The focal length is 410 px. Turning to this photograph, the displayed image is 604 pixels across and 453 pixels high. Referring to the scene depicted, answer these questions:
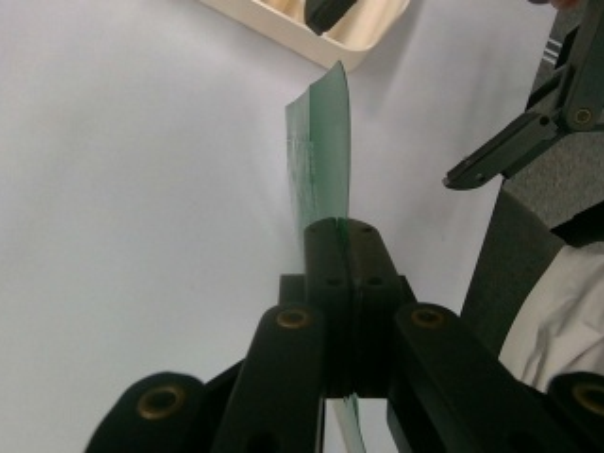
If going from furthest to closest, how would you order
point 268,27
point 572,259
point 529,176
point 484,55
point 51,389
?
1. point 529,176
2. point 572,259
3. point 484,55
4. point 268,27
5. point 51,389

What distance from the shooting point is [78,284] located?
301 millimetres

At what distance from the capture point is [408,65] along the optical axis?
0.381m

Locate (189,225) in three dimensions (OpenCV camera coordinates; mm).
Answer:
(-89, -1, 323)

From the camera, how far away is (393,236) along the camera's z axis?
1.166ft

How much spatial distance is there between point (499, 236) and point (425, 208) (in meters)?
0.175

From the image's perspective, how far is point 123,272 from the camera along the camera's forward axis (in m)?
0.308

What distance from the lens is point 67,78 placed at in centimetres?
32.2

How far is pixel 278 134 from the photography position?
0.350 metres

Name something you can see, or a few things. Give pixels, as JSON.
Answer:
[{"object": "thin green film", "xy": [319, 161]}]

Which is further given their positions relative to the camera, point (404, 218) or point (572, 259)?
point (572, 259)

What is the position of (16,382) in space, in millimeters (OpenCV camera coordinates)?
(-201, 110, 284)

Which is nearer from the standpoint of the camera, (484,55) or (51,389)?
(51,389)

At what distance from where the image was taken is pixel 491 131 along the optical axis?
390mm

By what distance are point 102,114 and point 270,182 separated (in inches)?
5.66

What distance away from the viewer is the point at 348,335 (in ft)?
0.276

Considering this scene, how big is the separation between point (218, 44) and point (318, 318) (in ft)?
1.103

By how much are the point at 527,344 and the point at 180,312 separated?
0.370m
